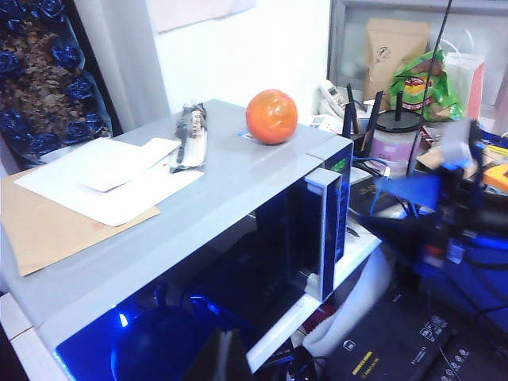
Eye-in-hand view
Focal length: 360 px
The separation between the fingertips and the orange located at (271, 117) measures 422 millimeters.
